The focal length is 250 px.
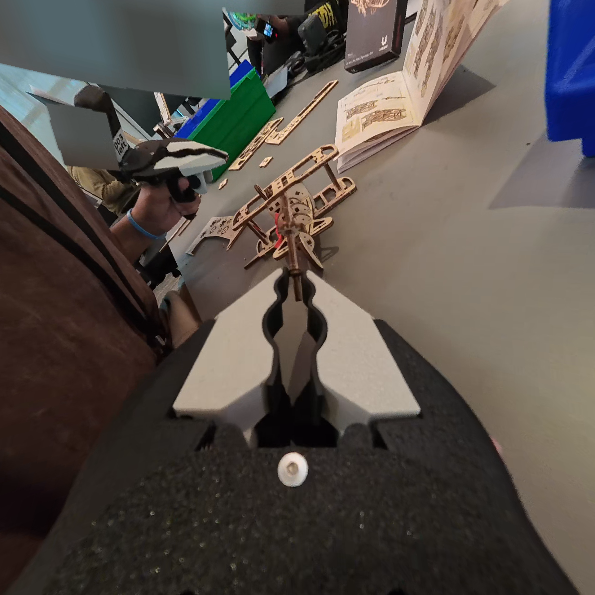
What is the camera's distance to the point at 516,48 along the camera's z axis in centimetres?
22.0

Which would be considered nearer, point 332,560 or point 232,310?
point 332,560

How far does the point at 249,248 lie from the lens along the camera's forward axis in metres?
0.34

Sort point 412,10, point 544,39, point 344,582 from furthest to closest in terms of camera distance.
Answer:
1. point 412,10
2. point 544,39
3. point 344,582

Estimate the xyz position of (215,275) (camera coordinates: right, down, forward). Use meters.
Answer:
(-0.115, -0.030, 0.352)

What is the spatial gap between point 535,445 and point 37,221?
346 millimetres

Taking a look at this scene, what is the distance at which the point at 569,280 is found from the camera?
113mm

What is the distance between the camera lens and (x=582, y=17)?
0.333ft

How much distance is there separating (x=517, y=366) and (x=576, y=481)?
4.0 centimetres

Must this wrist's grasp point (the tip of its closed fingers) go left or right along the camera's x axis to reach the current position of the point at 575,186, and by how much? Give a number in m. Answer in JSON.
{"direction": "right", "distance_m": 0.148}

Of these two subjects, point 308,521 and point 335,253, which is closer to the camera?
point 308,521

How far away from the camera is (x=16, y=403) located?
0.14 m

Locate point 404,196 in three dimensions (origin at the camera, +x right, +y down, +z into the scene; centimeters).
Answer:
(8.9, -8.4, 20.7)

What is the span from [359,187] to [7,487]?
1.092 feet

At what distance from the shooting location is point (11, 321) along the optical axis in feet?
0.50

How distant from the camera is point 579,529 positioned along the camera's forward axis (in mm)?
78

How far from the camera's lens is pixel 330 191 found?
0.28 meters

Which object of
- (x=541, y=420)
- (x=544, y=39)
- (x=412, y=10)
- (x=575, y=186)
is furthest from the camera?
(x=412, y=10)

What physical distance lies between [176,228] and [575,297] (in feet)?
2.45

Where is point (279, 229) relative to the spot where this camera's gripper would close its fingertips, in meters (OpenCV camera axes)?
(-0.011, -0.032, 0.022)

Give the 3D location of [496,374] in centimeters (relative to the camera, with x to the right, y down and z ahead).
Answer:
(8.8, 3.4, 11.1)

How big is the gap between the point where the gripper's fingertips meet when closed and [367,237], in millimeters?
88

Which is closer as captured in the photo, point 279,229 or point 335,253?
point 279,229

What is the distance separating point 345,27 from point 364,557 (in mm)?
1552

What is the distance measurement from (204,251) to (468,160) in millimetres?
386

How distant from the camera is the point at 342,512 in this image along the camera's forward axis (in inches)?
1.73

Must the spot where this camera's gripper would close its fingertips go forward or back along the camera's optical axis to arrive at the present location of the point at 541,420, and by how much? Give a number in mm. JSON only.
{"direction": "back", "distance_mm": 57}
